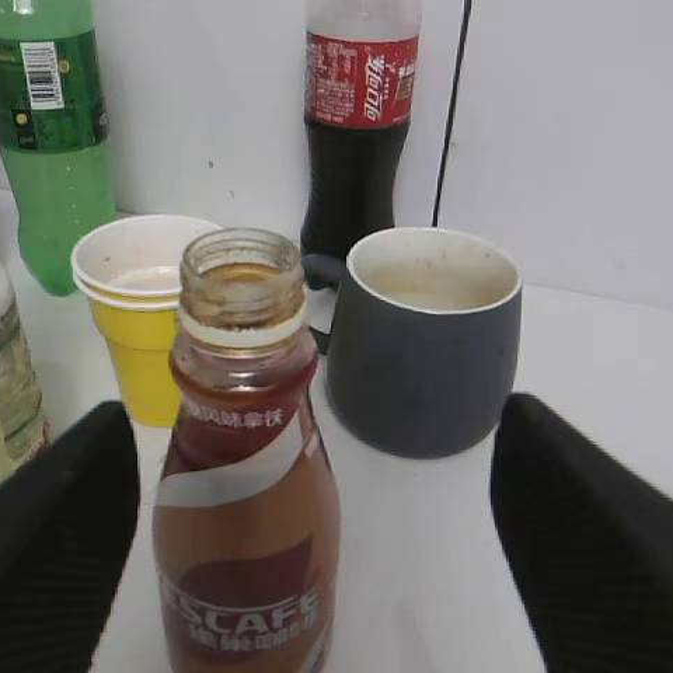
Packing a shelf left to right in the order shown in the photo, does the dark grey mug at [425, 332] go in after or before the bottle at [35, 45]?
(A) after
(B) before
=> A
Does nudging the label at [359, 83] toward the left edge of the picture mean closing in on the bottle at [35, 45] sideways?
(A) no
(B) yes
=> B
